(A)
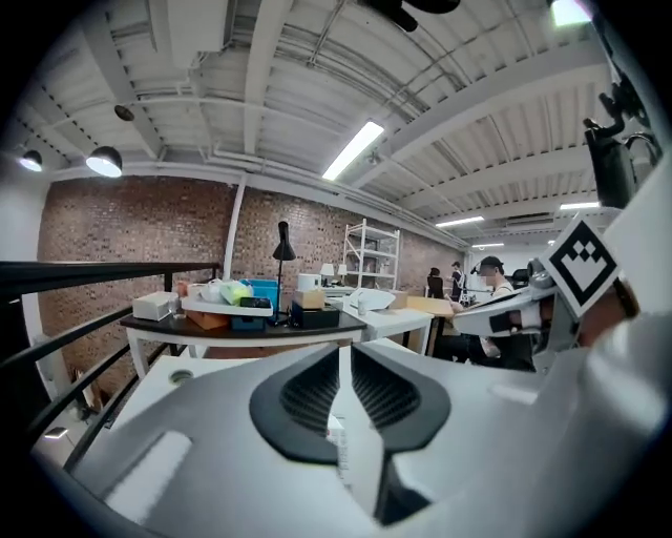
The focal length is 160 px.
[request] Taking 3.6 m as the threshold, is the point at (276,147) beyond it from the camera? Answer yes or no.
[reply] No
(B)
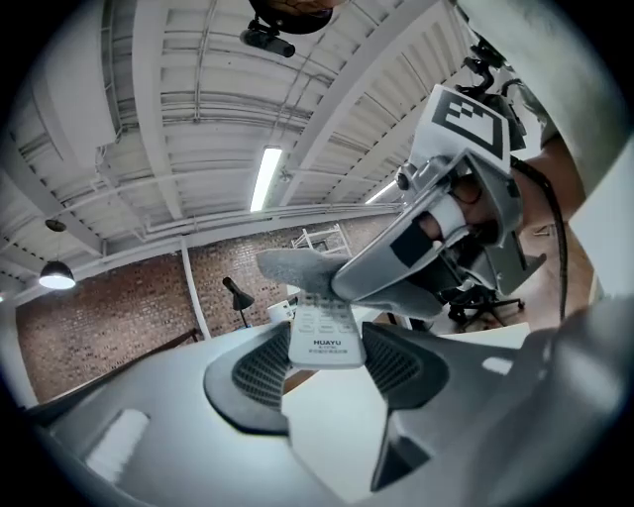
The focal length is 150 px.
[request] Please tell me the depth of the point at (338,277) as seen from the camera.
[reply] 0.10 m
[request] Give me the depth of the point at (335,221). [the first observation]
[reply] 3.13 m
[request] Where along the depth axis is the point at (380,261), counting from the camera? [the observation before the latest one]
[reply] 3.55 m
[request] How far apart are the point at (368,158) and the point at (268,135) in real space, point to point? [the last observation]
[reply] 2.09 m
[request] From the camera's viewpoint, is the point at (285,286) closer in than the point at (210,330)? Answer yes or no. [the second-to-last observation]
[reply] No
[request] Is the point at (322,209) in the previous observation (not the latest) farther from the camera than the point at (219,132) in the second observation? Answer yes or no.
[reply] Yes
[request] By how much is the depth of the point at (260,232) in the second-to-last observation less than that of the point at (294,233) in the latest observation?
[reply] 0.90 m
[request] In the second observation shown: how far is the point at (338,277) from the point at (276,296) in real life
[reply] 2.85 m
